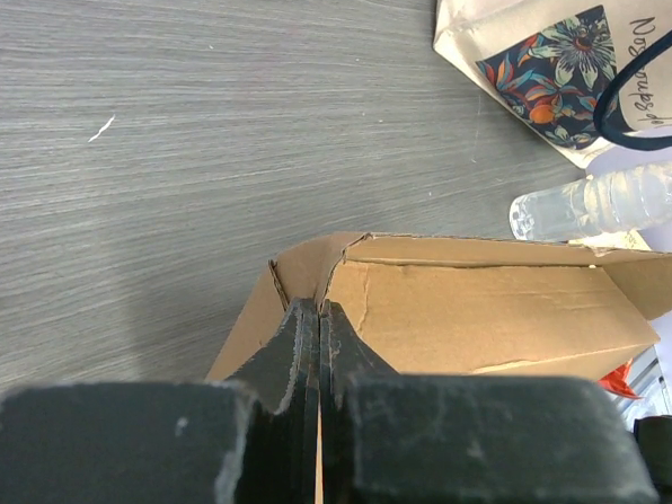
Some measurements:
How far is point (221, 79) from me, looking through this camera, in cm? Point (221, 79) appears at a camera distance of 34.4 cm.
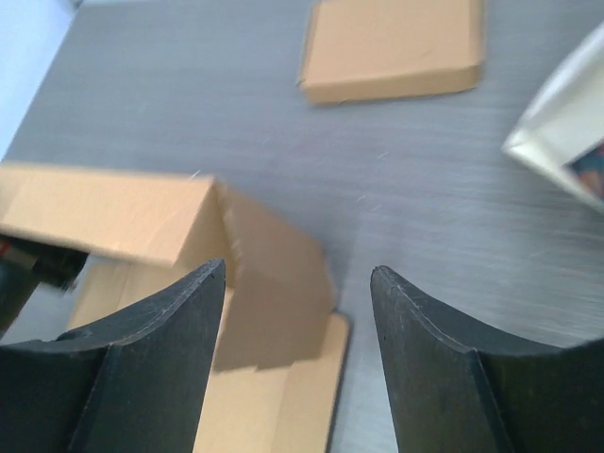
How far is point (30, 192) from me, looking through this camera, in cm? Point (30, 192) appears at a camera distance of 30.3 cm.
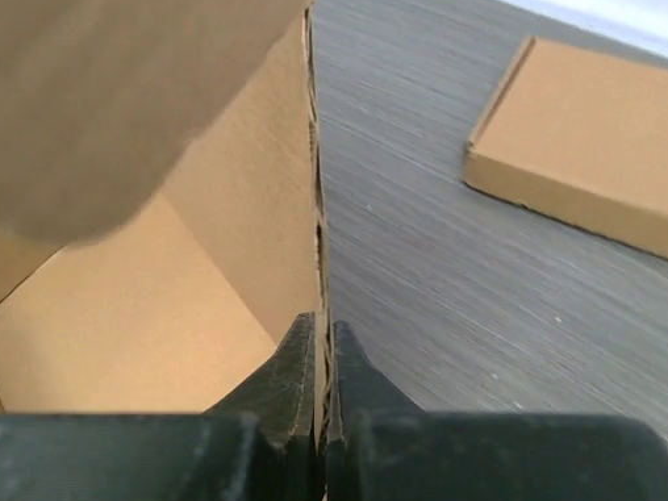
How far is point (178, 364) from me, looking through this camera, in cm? Point (178, 364) appears at a camera distance of 32.9 cm.
